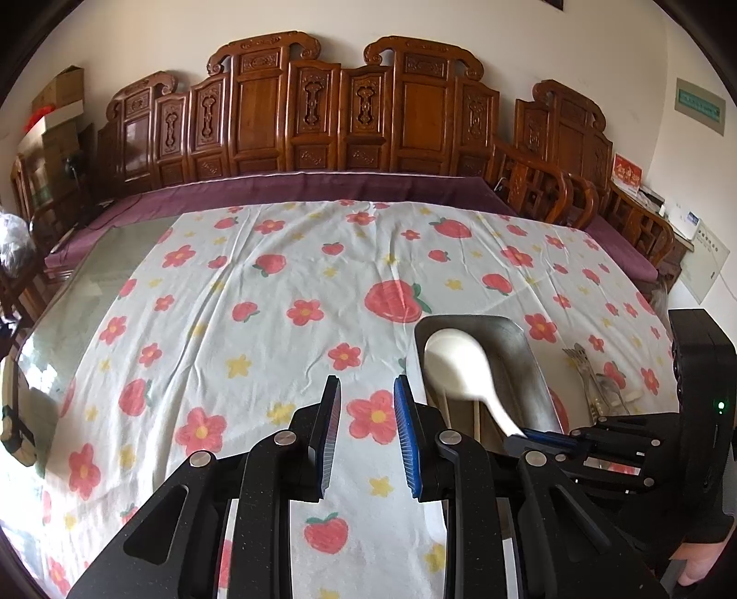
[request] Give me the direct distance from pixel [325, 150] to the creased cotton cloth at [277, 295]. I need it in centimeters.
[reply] About 94.5 cm.
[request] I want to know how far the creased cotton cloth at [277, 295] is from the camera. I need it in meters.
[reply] That's 0.357 m.
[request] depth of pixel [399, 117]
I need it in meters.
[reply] That's 0.967 m.
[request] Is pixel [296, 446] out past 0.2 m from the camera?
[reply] No.
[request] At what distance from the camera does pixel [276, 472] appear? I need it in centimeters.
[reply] Looks like 6.6 cm.
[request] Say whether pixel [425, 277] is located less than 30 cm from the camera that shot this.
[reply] No.
